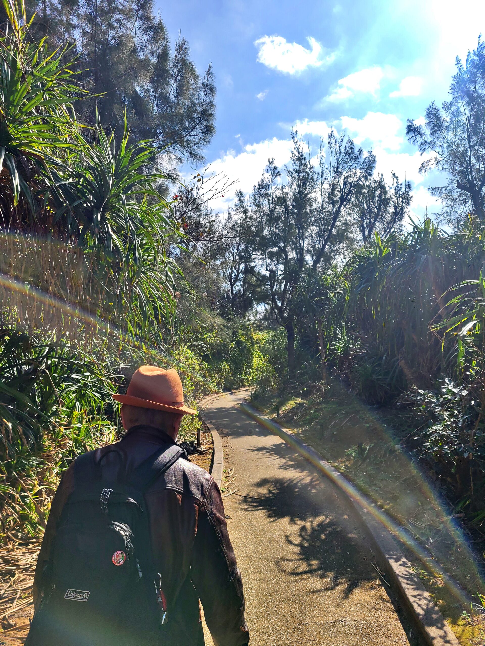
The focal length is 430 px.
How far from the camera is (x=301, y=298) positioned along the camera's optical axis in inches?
513

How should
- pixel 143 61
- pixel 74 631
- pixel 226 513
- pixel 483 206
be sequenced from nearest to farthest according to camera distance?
pixel 74 631, pixel 226 513, pixel 143 61, pixel 483 206

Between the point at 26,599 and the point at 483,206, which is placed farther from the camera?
the point at 483,206

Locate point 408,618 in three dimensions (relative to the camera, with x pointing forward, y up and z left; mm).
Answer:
(3131, -2127, -1198)

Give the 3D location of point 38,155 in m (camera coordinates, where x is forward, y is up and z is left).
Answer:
(3.38, 1.31, 1.59)

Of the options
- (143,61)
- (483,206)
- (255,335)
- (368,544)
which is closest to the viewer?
(368,544)

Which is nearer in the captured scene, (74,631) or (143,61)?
(74,631)

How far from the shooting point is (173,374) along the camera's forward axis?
1718 mm

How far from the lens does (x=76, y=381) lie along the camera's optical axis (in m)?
4.62

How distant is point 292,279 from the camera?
682 inches

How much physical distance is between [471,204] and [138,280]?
1367 centimetres

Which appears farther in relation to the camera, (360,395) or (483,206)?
(483,206)

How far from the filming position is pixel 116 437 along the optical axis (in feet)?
19.4

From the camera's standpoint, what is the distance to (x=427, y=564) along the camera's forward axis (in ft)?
12.0

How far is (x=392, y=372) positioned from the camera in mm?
7922

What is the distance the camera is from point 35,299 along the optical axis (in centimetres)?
365

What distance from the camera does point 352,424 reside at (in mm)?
8125

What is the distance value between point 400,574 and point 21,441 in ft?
11.0

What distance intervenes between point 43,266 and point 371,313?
250 inches

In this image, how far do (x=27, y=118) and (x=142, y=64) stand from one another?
25.9 feet

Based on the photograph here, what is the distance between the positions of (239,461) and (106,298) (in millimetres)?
4613

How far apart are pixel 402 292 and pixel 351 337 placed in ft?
11.3

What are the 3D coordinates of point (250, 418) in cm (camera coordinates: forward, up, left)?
(1270, -278, -25)
